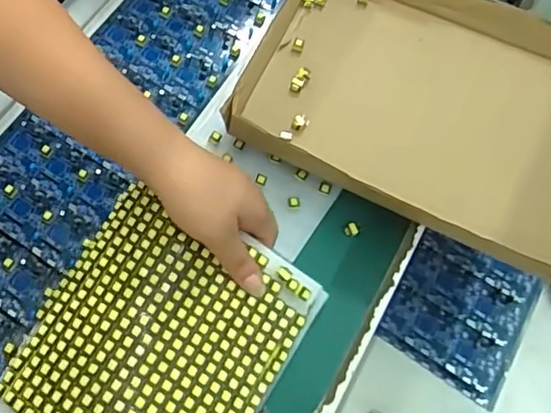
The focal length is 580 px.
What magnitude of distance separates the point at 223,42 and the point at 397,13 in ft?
0.551

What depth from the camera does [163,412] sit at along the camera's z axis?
1.331ft

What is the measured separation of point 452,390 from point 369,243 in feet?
0.612

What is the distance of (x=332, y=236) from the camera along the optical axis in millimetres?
515

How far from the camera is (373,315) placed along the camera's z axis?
0.456m

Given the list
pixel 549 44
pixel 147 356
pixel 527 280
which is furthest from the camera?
pixel 527 280

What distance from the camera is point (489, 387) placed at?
596 mm

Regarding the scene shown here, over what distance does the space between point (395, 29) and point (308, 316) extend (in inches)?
10.80

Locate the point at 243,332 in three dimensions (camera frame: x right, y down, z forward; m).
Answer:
(-0.025, 0.090, 0.437)

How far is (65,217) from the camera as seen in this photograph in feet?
1.604

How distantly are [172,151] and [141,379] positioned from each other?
0.522ft

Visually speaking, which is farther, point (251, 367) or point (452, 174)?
point (452, 174)

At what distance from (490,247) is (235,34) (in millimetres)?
307

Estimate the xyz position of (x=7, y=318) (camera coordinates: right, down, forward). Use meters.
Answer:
(-0.216, 0.091, 0.454)

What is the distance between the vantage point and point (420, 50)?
0.551m

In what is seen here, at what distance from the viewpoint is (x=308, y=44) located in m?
0.528

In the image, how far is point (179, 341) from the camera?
1.386 feet

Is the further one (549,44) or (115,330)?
(549,44)

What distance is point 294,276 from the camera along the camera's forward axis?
0.454 m

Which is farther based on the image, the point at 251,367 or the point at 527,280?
the point at 527,280

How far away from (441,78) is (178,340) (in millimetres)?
335

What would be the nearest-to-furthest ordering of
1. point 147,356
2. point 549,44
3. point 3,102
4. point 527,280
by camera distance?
point 147,356 < point 3,102 < point 549,44 < point 527,280

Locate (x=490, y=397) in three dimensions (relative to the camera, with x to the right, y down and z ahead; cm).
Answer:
(19.2, 17.1, 59.7)
